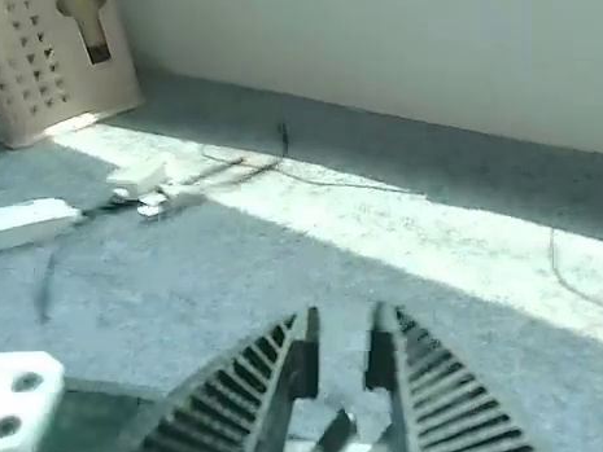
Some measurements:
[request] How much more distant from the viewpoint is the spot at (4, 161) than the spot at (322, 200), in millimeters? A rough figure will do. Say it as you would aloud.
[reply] Fifty-eight millimetres.
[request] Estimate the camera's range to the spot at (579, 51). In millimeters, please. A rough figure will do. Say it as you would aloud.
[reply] Four hundred five millimetres.
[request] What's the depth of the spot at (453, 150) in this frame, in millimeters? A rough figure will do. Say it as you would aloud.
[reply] Three hundred sixty-six millimetres.
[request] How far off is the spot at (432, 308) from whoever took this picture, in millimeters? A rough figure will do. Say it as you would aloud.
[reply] Two hundred sixty-seven millimetres.
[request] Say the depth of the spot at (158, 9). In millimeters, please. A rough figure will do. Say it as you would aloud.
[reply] Six hundred twenty-nine millimetres.
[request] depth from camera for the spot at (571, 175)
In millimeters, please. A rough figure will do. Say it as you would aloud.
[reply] Three hundred thirty-seven millimetres.
